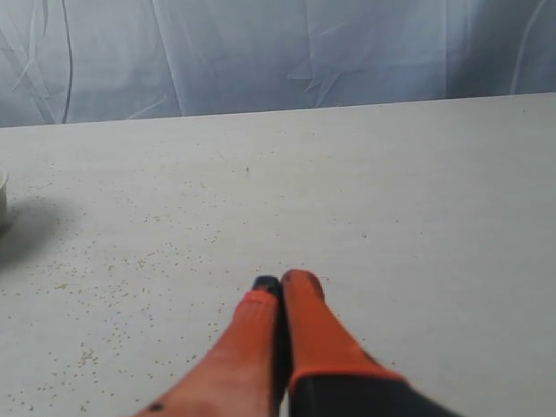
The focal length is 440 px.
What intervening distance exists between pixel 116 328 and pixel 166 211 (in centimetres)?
15.5

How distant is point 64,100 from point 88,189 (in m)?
0.383

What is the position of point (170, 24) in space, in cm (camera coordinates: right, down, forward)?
(-17.7, -30.3, 72.0)

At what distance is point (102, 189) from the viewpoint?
0.526 m

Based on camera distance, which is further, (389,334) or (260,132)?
(260,132)

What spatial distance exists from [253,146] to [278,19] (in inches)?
10.15

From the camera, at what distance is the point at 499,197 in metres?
0.447

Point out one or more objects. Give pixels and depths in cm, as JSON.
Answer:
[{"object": "tabletop", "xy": [99, 271], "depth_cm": 40.9}]

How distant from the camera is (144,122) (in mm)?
681

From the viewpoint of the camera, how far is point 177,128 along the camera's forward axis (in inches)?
25.67

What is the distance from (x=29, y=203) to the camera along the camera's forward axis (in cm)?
51.5

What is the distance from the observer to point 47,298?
386mm

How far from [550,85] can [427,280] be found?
22.64 inches

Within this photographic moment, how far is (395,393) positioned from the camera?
68 mm

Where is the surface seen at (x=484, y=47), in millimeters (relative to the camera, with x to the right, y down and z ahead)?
(338, -263, 719)

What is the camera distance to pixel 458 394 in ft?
0.939

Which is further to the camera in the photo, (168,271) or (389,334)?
(168,271)

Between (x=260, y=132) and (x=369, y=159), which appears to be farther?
(x=260, y=132)
